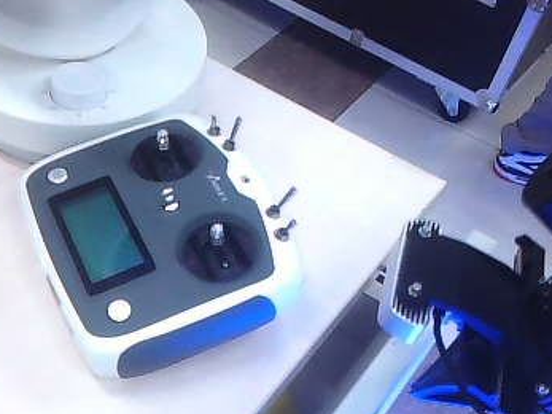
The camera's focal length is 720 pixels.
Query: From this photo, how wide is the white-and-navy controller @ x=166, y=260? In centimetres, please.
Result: 14.6 cm
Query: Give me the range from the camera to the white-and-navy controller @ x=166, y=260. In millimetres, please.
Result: 435 mm
